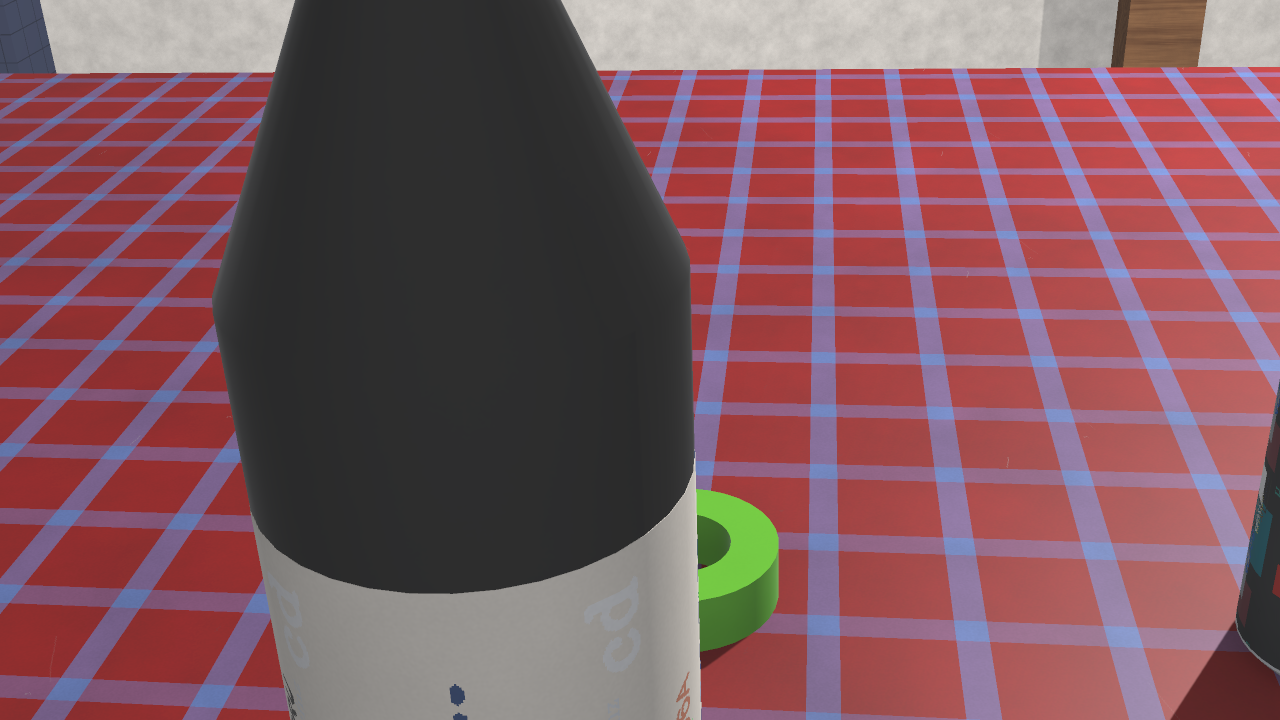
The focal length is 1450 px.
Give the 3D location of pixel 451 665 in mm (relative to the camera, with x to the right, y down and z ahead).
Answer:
(-29, 47, 222)

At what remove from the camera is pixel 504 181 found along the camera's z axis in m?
0.200

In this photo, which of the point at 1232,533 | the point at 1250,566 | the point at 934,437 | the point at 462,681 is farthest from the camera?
the point at 934,437

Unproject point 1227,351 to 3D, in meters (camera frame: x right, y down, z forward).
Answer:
(0.241, -0.003, 0.594)

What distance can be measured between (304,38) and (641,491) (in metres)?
0.083

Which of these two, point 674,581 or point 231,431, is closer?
point 674,581

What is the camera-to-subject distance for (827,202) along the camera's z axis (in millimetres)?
758

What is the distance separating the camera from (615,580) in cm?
22.6

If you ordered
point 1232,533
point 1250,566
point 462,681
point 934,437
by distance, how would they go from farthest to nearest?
point 934,437
point 1232,533
point 1250,566
point 462,681

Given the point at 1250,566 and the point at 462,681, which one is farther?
the point at 1250,566

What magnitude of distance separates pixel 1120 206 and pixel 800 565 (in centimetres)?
35.7

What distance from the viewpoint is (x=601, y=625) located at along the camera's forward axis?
0.228 meters

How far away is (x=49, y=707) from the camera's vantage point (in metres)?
0.425

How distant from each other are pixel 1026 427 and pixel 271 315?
39.5cm

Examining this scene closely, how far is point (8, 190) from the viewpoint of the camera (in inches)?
32.35

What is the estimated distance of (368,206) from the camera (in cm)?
19.9

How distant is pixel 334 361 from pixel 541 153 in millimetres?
41

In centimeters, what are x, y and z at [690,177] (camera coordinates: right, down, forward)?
(2.8, -10.0, 79.8)

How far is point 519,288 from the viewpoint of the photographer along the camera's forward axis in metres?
0.201

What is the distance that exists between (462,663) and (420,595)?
0.54 inches

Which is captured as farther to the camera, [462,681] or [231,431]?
[231,431]

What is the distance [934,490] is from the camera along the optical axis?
0.510 metres

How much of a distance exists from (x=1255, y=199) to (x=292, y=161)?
2.126ft
